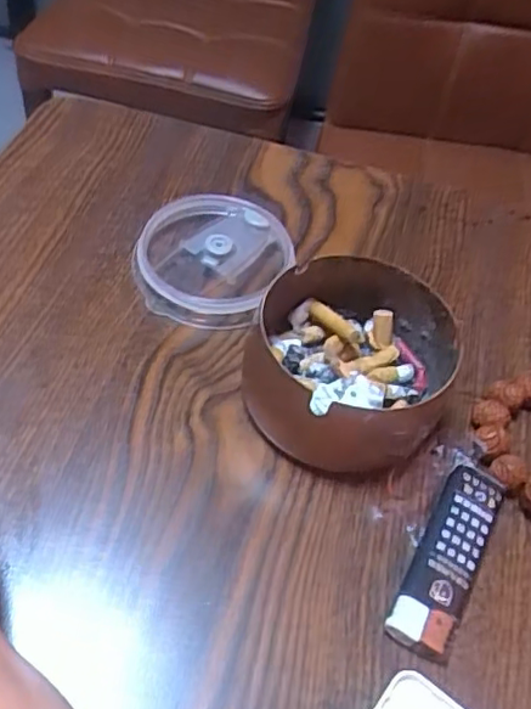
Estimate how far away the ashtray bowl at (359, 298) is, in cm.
31.5
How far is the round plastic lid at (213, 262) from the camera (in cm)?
37.3
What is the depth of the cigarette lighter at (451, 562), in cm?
28.1
